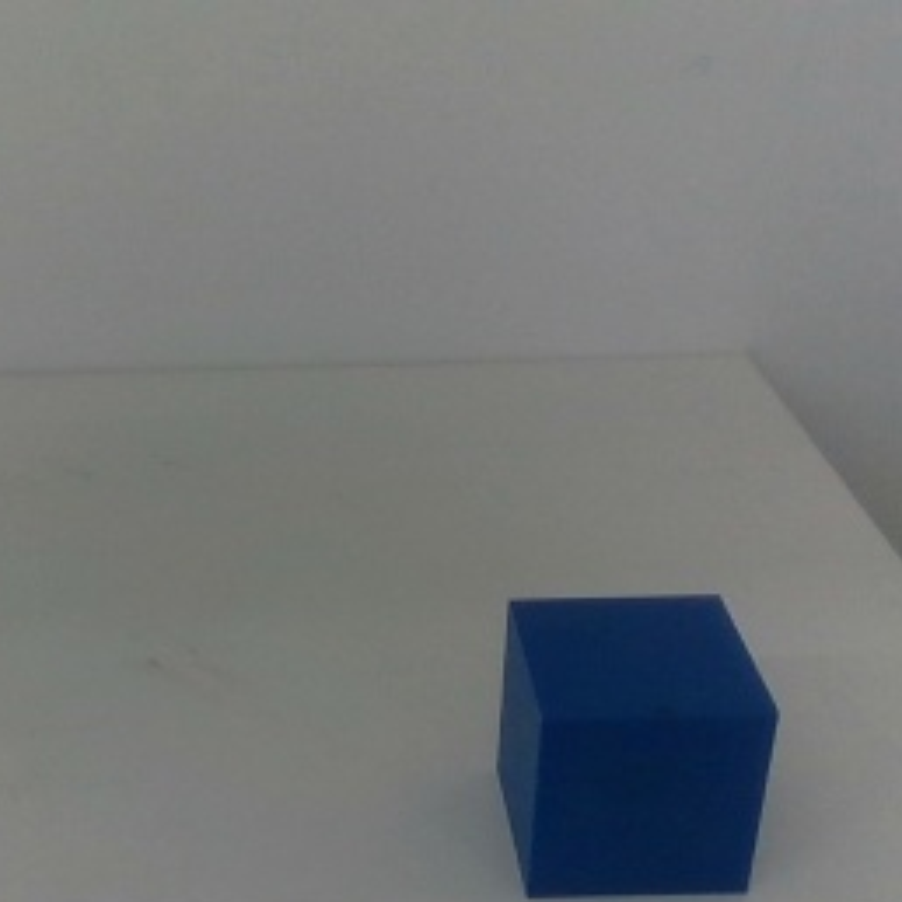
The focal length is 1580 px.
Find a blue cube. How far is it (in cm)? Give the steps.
Location: (641, 711)
Edges: (633, 600), (639, 894)
Size in the image = √((639 - 633)² + (894 - 600)²) = 294 px
True size ≈ 6.8 cm
Distance from the camera = focal length × true size / size in the image = 1580 × 6.8 / 294 = 36.5 cm
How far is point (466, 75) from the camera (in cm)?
58.7
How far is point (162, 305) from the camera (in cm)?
62.8
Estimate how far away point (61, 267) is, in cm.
61.9
